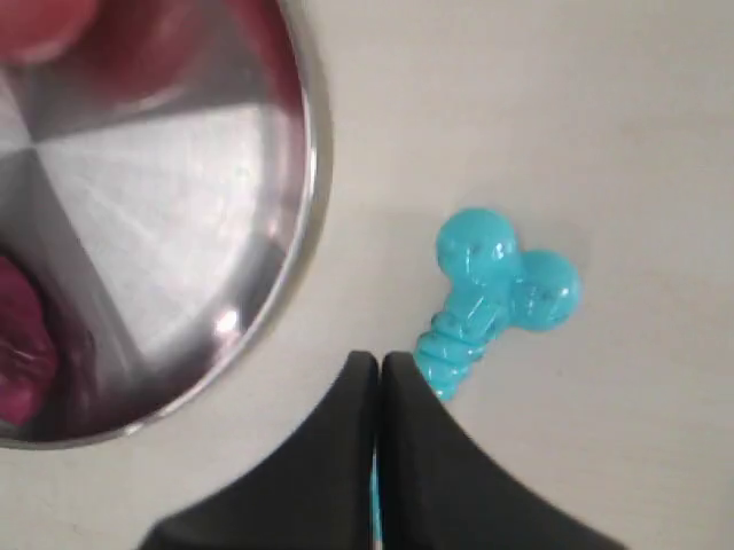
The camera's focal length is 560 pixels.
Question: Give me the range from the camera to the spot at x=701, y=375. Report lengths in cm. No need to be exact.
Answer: Close to 23 centimeters.

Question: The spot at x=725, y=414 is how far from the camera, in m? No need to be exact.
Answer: That's 0.23 meters.

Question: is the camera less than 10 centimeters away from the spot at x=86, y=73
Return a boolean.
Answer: False

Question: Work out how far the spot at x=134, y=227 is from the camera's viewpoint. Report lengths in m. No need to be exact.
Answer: The spot at x=134, y=227 sits about 0.25 meters away.

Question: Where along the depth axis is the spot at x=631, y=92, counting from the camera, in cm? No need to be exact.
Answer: About 22 centimeters from the camera.

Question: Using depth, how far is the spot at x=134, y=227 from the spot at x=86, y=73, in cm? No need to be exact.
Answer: Straight line: 7 centimeters.

